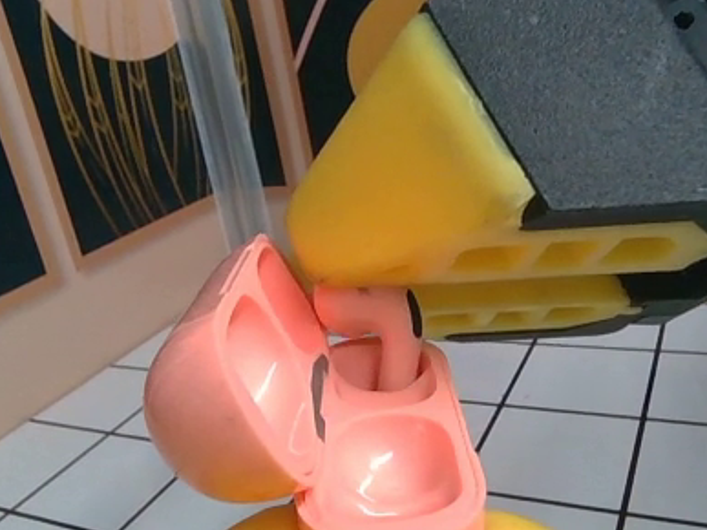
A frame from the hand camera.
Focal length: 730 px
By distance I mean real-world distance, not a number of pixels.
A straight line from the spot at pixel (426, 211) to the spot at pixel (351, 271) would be 0.016 m long.
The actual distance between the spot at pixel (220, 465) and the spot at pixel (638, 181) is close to 0.064 m.
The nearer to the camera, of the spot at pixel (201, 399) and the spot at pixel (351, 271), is the spot at pixel (201, 399).
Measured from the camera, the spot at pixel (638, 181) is 0.095 m away.
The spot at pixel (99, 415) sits 0.622 m from the camera.
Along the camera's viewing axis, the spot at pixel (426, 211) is 0.101 m out.
